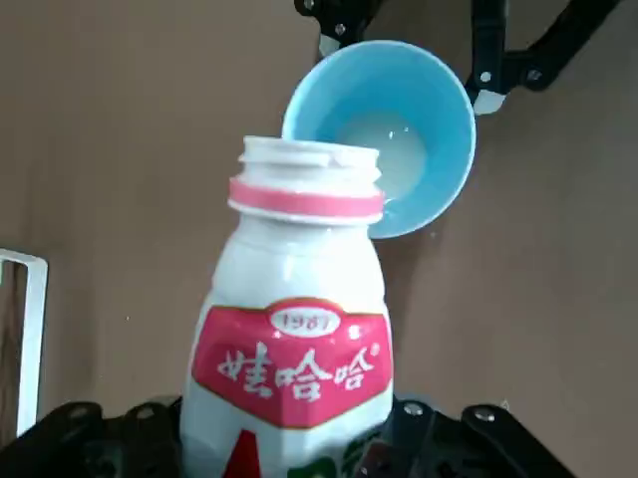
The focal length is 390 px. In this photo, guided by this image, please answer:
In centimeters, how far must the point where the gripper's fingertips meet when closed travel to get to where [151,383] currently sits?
17.2

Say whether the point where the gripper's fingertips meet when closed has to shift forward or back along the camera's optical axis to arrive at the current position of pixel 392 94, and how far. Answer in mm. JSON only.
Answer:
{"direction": "forward", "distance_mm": 38}

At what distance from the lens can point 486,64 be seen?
168 mm

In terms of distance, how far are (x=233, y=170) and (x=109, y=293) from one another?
0.126 meters

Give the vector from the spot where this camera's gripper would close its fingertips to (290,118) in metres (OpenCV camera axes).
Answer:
(-0.004, -0.103, 0.004)

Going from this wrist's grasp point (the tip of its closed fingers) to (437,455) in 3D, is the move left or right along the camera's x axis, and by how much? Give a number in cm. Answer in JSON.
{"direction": "right", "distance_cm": 3.7}

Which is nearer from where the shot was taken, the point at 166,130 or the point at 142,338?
the point at 166,130

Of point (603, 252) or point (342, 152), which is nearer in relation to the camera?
point (342, 152)

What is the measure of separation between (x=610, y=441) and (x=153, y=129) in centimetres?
35.1

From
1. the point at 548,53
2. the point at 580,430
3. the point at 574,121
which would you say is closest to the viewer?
the point at 548,53

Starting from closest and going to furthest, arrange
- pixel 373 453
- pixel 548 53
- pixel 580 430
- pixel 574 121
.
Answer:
1. pixel 373 453
2. pixel 548 53
3. pixel 574 121
4. pixel 580 430

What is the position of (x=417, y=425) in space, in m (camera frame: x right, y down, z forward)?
(0.025, 0.047, 0.101)

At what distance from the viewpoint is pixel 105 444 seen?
9.2 cm

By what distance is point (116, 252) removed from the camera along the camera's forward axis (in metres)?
0.267

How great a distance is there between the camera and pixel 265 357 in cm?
8.5

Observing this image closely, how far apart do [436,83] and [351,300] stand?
115mm

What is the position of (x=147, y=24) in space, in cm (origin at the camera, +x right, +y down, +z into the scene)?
(-11.1, -14.0, 24.4)

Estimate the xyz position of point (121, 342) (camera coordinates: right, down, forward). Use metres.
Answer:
(-0.143, 0.070, 0.275)

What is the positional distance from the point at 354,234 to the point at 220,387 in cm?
4.7

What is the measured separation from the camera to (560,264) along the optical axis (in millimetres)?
229

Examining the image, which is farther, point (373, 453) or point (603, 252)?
point (603, 252)

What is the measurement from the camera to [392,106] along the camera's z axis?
0.207 meters

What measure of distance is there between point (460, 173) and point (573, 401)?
182 mm

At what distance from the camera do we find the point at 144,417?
0.331 feet

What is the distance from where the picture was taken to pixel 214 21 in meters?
0.238

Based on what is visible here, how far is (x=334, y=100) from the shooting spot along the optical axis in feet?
0.610

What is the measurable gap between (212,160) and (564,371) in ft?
0.845
